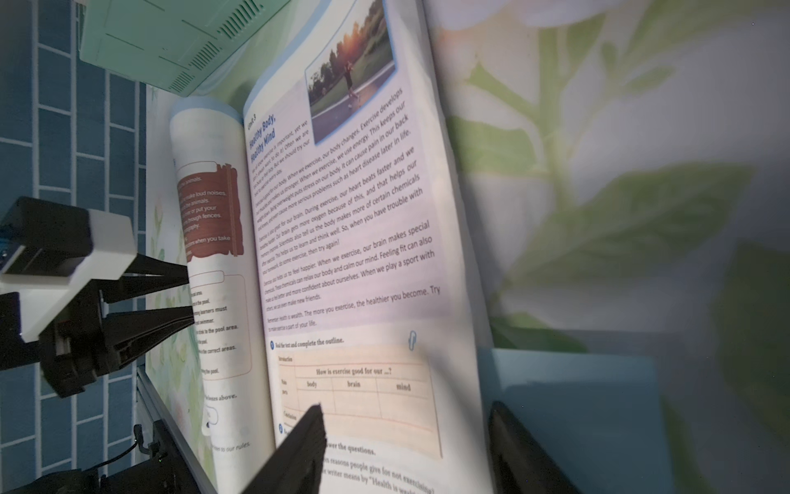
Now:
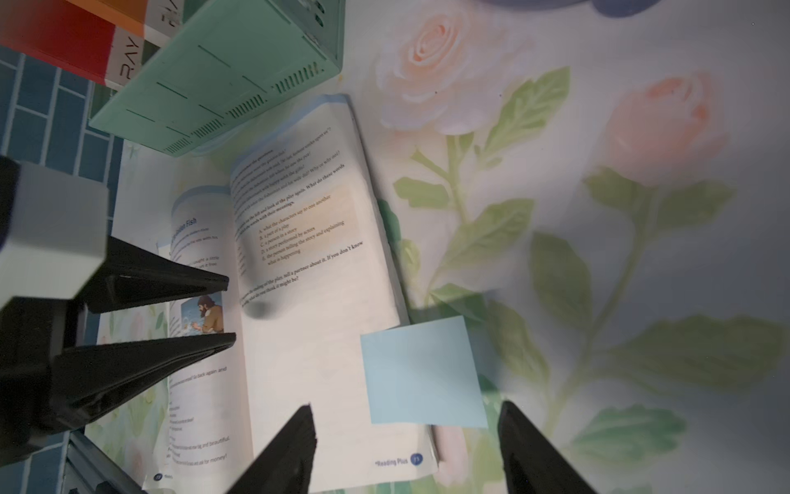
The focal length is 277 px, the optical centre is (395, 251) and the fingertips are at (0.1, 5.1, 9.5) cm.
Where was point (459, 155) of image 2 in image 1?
[564, 68]
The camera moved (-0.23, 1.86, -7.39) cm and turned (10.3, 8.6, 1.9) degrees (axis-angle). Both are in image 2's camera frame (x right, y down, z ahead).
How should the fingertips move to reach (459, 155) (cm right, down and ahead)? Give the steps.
Match in image 1: (564, 68)
Lens distortion: small
Corrected for the turn = (564, 68) rotated by (-10.3, -8.6, -1.9) degrees = (495, 138)
Parallax in x = 495 - 459 = 36 px
Pixels from centre = 495 - 395 = 100 px
Depth = (focal length * move right - pixels from centre * move ahead) / parallax = (277 * (-0.23) - 100 * (-7.39)) / 36 = (-63.71 - (-739)) / 36 = 675.29 / 36 = 18.8 cm
Right of the camera: about 4.4 cm
Down from the camera: about -6.1 cm
Offset = (right, down, depth) - fingertips = (4.4, -6.1, 18.8) - (0.1, 5.1, 9.5) = (4.3, -11.2, 9.3) cm
Between the fingers? no
